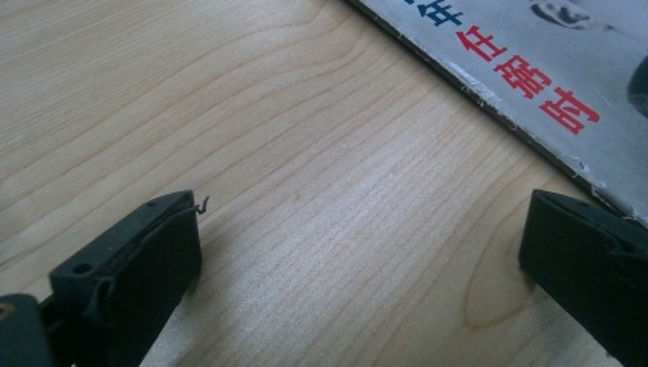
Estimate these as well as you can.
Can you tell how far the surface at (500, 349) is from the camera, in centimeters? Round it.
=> 8 cm.
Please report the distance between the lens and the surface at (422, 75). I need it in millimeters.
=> 126 mm.
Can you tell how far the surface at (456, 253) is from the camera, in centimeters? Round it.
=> 10 cm.
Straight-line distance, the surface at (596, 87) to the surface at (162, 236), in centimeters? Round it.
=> 15 cm.
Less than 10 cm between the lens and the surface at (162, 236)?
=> Yes.
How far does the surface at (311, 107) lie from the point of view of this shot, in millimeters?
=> 120 mm.
